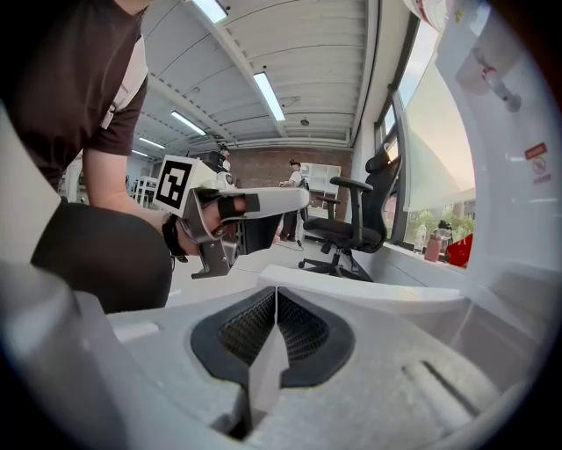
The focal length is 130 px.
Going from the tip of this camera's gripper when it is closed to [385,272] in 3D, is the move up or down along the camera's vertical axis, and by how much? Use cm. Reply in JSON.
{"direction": "down", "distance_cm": 31.2}

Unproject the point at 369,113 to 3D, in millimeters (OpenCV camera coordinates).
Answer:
(1610, -1949, 1709)

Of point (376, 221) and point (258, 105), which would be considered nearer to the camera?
point (376, 221)

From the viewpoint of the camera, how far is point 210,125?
3002mm

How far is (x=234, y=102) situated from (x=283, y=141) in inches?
63.69

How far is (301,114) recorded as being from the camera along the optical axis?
2.55 m

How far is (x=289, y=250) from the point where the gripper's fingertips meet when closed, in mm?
1827

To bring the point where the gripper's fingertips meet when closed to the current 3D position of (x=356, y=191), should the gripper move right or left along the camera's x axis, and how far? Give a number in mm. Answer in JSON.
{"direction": "right", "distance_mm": 424}

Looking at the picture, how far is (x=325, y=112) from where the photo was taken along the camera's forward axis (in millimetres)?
2306

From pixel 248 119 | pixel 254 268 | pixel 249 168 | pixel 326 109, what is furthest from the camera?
pixel 249 168

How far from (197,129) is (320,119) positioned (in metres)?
3.41

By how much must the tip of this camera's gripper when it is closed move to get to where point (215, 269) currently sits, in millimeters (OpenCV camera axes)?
(-74, 6, 47)

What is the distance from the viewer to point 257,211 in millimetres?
134

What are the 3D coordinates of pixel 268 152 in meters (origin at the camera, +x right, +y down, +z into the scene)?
(-0.342, -2.154, 3.800)

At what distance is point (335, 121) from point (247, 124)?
233.9 centimetres

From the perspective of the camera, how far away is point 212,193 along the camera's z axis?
0.13 meters

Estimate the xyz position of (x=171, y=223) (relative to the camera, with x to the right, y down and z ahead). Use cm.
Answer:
(-13.5, 0.1, 14.0)

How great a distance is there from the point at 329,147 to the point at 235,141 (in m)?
3.04

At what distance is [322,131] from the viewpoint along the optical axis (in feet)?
9.85

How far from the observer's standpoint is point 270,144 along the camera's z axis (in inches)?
142.13

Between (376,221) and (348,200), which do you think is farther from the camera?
(348,200)

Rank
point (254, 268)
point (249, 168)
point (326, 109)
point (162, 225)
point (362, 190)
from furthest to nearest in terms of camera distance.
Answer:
point (249, 168) > point (326, 109) > point (254, 268) > point (362, 190) > point (162, 225)

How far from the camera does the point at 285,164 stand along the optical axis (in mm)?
3612

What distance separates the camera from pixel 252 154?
3997 millimetres

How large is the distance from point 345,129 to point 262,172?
258.4 centimetres

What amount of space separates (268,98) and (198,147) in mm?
3803

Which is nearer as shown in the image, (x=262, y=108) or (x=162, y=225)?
(x=162, y=225)
